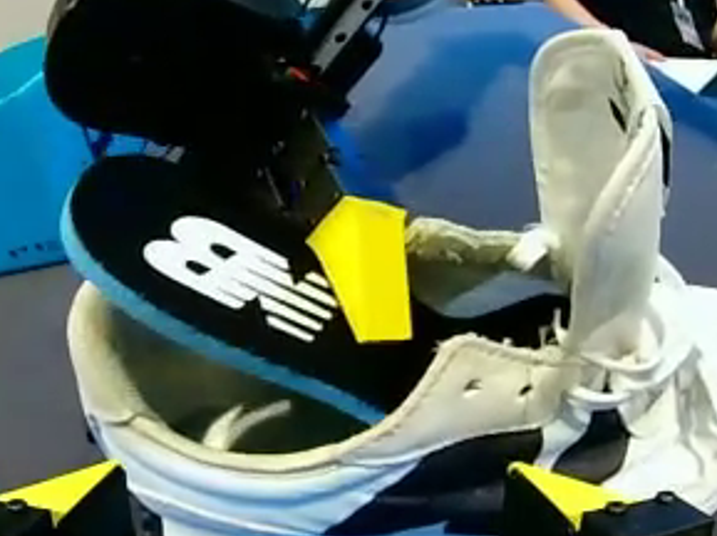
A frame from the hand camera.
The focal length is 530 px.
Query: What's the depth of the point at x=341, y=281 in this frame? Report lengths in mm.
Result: 144
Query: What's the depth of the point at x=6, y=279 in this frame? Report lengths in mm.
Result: 361
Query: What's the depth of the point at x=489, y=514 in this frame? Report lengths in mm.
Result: 136
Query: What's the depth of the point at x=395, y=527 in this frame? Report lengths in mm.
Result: 140
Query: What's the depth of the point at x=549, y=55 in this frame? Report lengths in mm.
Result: 128
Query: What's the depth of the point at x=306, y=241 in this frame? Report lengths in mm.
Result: 154
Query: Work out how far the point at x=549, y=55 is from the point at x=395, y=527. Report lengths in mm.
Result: 139
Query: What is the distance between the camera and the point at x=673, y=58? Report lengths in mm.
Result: 1112
